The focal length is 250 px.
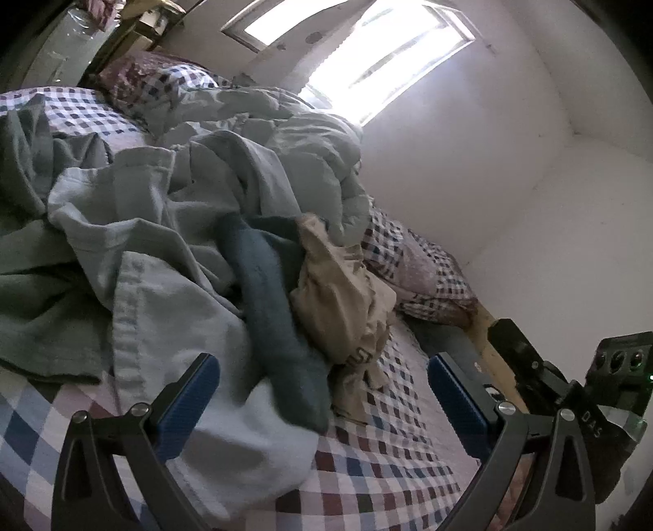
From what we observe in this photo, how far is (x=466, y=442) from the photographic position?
0.064m

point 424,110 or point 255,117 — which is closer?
point 255,117

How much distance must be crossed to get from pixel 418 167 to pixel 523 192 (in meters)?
0.971

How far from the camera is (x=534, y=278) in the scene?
1.078m

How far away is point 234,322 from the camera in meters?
0.215

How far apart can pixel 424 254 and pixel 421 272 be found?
13.9cm

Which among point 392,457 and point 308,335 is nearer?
point 308,335

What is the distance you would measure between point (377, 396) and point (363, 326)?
211 mm

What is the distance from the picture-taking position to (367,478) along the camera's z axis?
22.7 centimetres

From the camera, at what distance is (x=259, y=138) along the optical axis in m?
0.499

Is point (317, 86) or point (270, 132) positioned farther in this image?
point (317, 86)

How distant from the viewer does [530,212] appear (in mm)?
1280

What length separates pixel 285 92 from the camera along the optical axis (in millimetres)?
585

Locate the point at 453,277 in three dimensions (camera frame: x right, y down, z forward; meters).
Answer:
(0.631, -0.022, 1.087)

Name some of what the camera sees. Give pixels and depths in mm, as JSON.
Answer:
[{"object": "beige garment", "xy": [343, 311], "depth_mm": 289}, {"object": "teal garment", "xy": [278, 327], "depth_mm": 238}, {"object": "checked bed", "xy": [392, 462], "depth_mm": 302}, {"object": "pale blue garment", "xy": [172, 311], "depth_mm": 178}]

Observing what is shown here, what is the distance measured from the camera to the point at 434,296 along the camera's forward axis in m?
1.027

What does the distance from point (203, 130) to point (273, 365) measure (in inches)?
19.44

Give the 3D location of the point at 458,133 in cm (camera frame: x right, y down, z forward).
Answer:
(79.2, -86.4, 111.3)
